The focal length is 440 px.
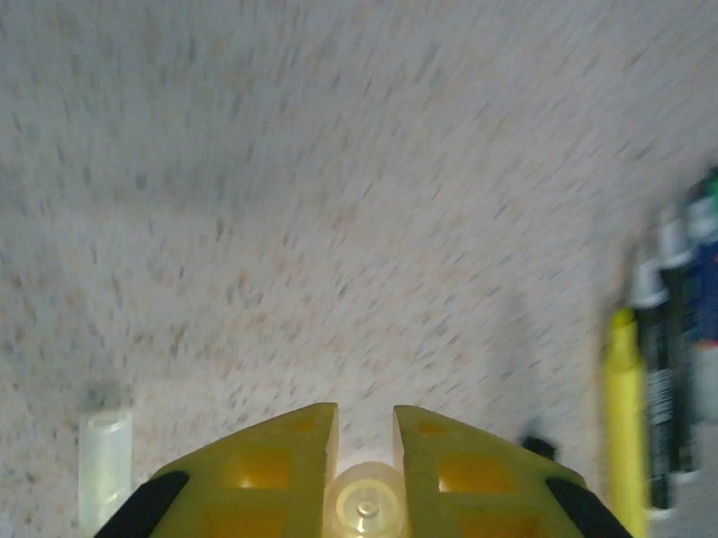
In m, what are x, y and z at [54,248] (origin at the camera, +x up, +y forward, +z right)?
(0.006, 0.134, -0.095)

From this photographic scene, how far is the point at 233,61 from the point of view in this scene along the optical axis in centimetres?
14.0

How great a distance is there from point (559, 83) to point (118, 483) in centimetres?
22.4

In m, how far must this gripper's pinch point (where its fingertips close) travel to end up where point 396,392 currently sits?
0.086

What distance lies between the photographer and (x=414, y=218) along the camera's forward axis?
0.545 feet

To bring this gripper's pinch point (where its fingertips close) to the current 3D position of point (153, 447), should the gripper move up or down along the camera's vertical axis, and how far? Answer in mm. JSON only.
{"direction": "down", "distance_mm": 29}

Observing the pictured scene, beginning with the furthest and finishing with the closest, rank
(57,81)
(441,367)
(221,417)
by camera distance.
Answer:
(441,367) > (221,417) > (57,81)

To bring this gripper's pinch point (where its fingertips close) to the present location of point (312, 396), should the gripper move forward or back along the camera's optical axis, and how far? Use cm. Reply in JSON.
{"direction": "forward", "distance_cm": 7.3}

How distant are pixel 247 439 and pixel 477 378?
0.134 m

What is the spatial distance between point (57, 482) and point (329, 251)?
120 mm

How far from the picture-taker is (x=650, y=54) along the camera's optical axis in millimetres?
184

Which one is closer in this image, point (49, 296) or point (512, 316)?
point (49, 296)

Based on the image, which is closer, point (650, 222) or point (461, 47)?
point (461, 47)

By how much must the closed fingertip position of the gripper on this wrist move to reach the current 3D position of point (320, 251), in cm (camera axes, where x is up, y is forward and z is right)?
(4.0, 6.5, -1.5)

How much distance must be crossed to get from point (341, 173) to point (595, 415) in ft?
0.550

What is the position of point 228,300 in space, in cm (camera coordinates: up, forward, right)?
(-1.1, 15.2, -4.5)

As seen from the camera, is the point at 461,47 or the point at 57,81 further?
the point at 461,47

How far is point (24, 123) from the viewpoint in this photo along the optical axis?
127 millimetres

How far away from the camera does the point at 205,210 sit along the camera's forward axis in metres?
0.145

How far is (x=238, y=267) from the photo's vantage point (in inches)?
5.94

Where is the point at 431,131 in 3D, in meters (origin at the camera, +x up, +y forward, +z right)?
(0.051, 0.162, 0.027)

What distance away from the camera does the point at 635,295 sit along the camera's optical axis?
7.78 inches

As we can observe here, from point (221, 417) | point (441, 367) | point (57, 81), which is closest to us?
point (57, 81)

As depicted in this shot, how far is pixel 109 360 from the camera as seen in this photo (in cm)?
14.4

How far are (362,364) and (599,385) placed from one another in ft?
0.393

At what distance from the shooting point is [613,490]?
0.699 feet

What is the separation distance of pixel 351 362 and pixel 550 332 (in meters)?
0.091
